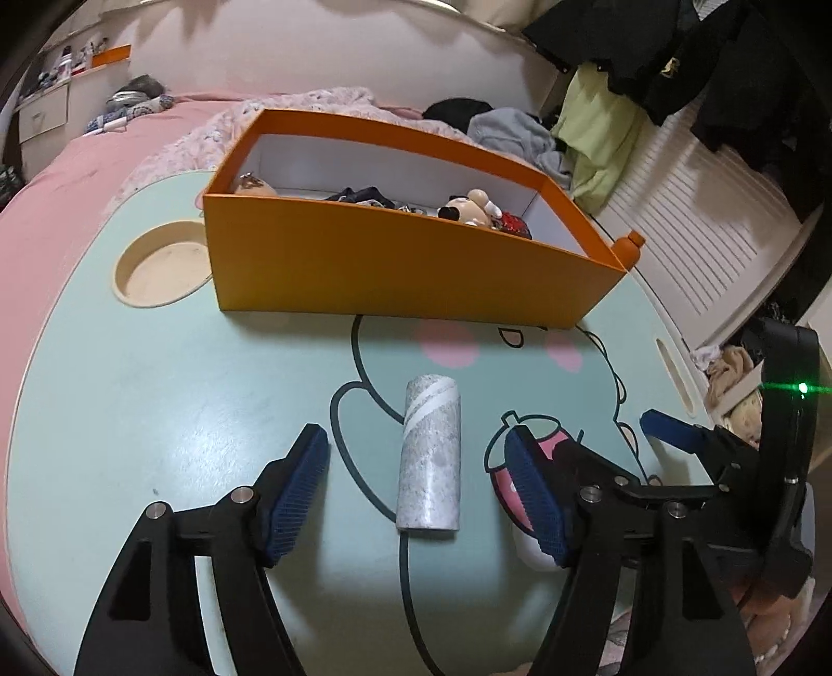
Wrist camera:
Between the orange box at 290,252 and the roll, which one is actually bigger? The orange box
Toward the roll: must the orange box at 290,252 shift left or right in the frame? Right
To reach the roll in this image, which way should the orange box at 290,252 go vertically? Down
